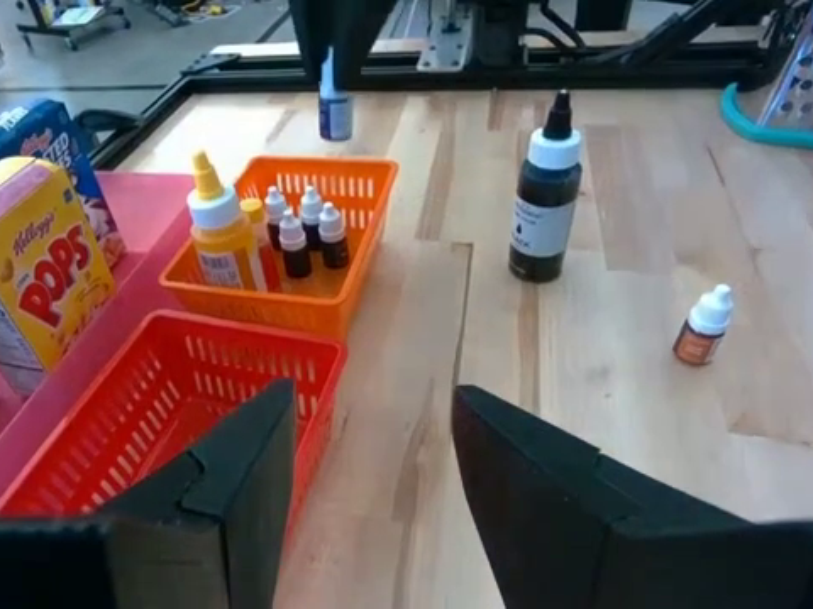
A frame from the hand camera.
Within the frame, could more equal-width items be lined up side by side to the left of the black bottle @ column 544, row 195 than to its right?
yes
If rows were numbered upward starting from the bottom edge, which of the dropper bottle @ column 703, row 325 or the black bottle @ column 544, row 195 would be in a higher-numbered row?
the black bottle
Scanning the photo bottom row first and moving up, which gets encountered earlier, the dropper bottle @ column 703, row 325 or the black bottle @ column 544, row 195?
the dropper bottle
Tap the dropper bottle @ column 703, row 325 on its side farthest from the black bottle @ column 544, row 195. Does it scoot right or left as the camera sees it?
left
